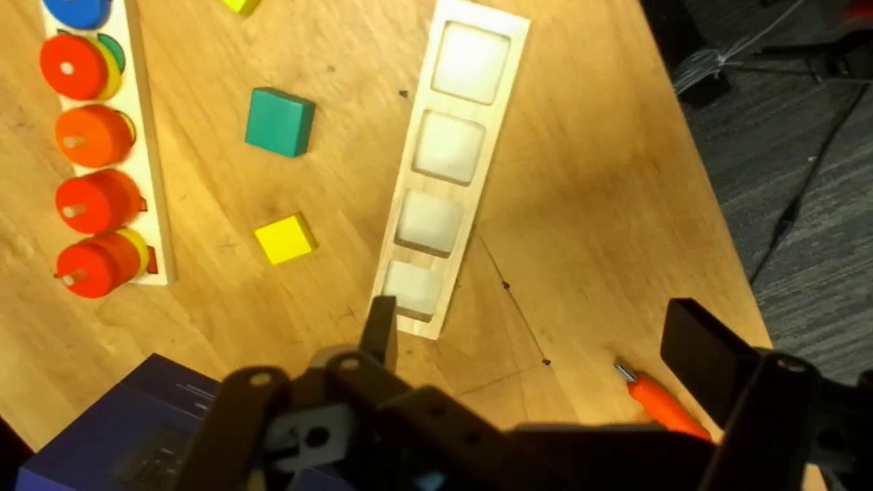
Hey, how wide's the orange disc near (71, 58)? 3.7 centimeters
